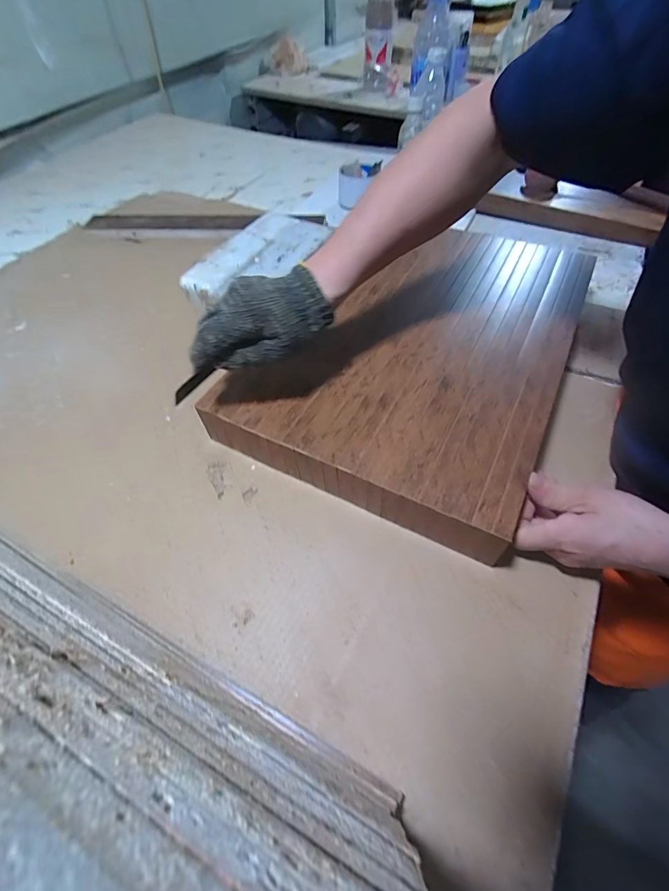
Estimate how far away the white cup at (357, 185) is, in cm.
78.2
